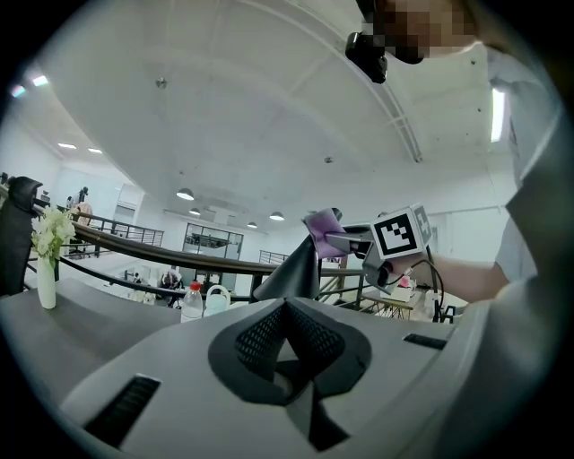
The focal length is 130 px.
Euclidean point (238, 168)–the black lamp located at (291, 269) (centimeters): 411
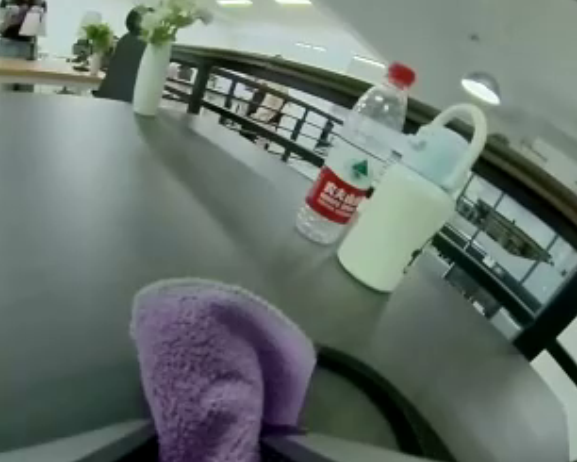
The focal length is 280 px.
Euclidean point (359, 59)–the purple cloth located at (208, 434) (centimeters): 604
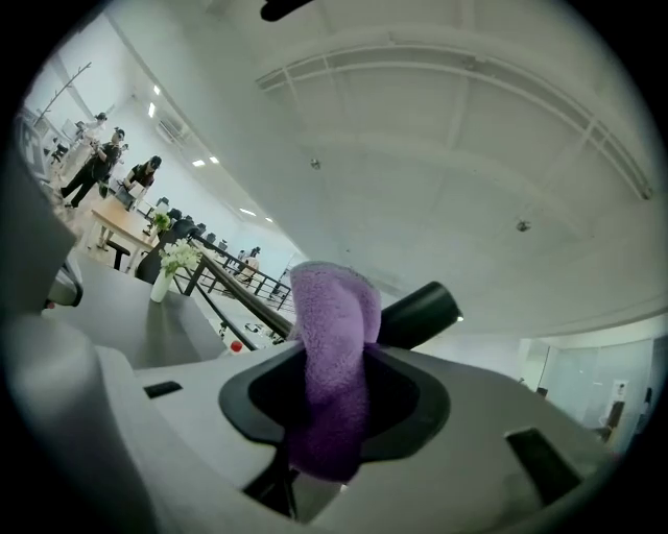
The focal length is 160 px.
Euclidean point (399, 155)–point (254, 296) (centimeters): 261
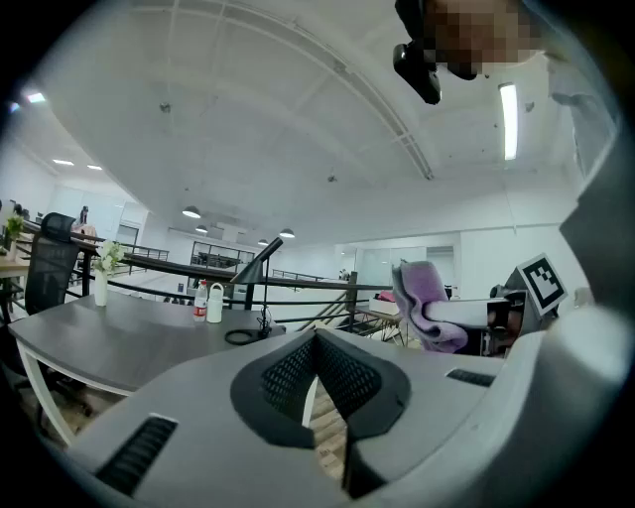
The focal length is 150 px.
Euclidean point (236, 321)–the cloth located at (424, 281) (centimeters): 96
